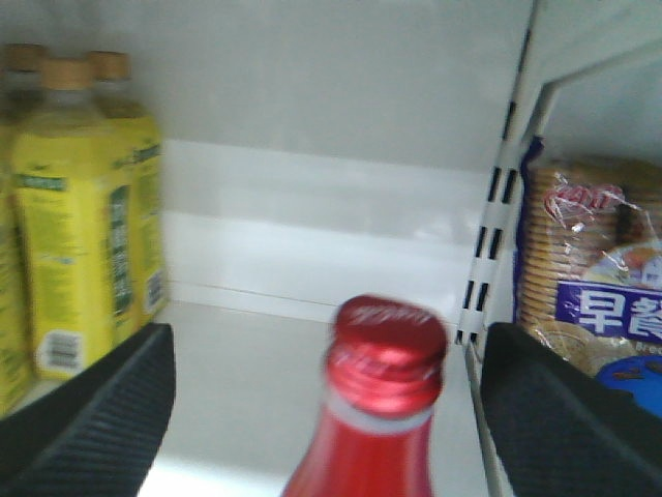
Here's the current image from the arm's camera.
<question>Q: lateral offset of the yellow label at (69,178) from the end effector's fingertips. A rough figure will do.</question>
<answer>Left: 16 cm</answer>
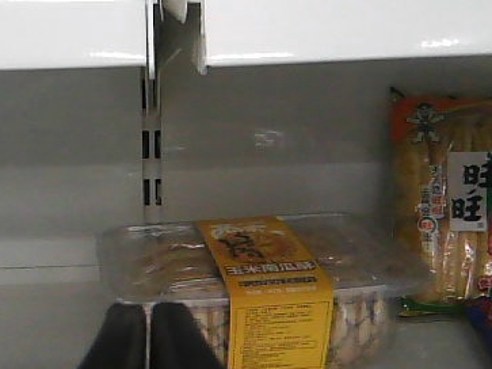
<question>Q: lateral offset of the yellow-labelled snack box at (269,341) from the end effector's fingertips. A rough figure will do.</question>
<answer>Right: 9 cm</answer>
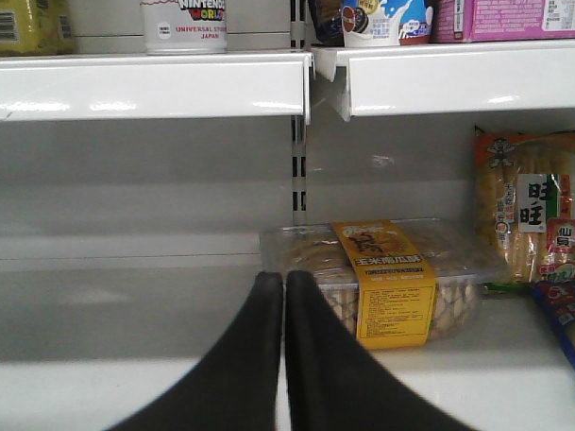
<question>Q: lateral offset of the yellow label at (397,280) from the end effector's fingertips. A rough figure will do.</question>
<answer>Right: 11 cm</answer>
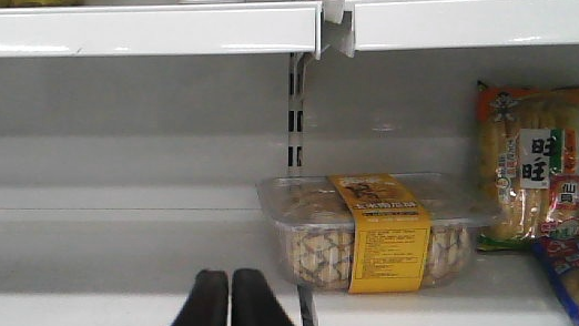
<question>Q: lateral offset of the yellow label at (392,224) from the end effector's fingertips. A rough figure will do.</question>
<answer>Right: 16 cm</answer>
